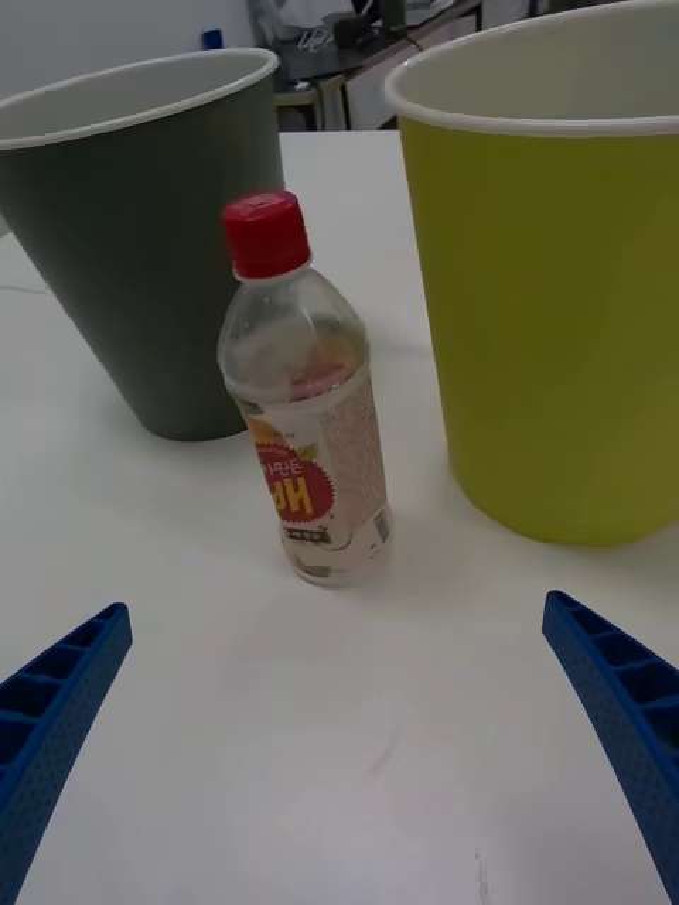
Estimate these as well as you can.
(1) Width of the bottle @ (303, 405) please.
Solution: 6.0 cm
(2) Between the gray bin @ (149, 239) and the yellow-green bin @ (552, 277), what's the distance?
Solution: 22.4 cm
(3) Which is farther from the spot the photo was taken from, the bottle @ (303, 405) or the gray bin @ (149, 239)?
Solution: the gray bin
(4) I want to know how far the yellow-green bin @ (552, 277) is from the camera.
Solution: 19.9 cm
